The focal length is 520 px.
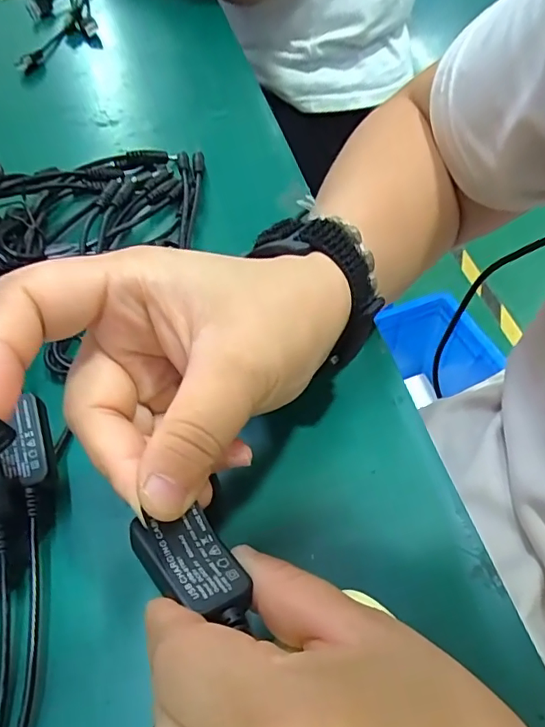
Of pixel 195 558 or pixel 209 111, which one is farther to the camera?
pixel 209 111

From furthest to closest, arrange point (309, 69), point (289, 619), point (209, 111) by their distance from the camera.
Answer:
point (309, 69)
point (209, 111)
point (289, 619)

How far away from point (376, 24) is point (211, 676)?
31.66 inches

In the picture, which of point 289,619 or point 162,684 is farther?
point 289,619

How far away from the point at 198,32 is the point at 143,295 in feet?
1.50

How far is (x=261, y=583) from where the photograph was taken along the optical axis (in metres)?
0.14

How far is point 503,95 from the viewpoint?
255 millimetres

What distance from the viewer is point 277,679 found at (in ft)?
0.29

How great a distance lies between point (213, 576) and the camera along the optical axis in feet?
0.46

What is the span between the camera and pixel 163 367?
177 millimetres

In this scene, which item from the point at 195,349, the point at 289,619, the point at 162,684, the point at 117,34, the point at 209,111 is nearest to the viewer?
the point at 162,684

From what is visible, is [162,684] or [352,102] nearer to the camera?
[162,684]

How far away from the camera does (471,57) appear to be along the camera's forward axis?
27.4 centimetres

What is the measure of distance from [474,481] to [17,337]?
0.26 m

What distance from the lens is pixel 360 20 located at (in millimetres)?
725

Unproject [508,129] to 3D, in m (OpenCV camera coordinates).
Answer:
(0.104, -0.098, 0.253)

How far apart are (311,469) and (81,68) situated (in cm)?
44.5

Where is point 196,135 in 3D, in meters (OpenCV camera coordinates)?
(-0.061, -0.175, 0.460)

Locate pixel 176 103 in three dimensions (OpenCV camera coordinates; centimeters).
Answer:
(-7.9, -20.3, 47.3)

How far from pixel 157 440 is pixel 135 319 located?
0.123 feet

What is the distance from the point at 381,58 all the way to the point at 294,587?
78.6 centimetres

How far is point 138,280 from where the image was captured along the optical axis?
0.514 feet

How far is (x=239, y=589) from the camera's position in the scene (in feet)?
0.46
